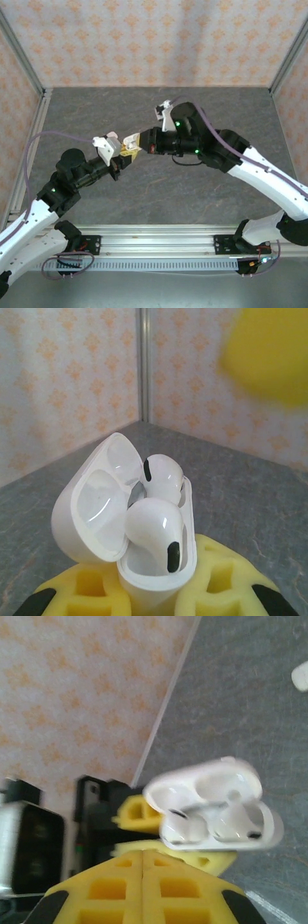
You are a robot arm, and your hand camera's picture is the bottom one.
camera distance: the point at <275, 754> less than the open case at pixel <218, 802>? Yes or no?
no
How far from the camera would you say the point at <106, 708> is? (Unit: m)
Its depth is about 0.668m.
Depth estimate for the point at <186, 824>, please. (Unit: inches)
Somewhere near 4.9in.
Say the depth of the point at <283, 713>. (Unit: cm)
43.9cm, roughly.
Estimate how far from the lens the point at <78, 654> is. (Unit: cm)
It's about 58.7cm away.
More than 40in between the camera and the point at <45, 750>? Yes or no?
no
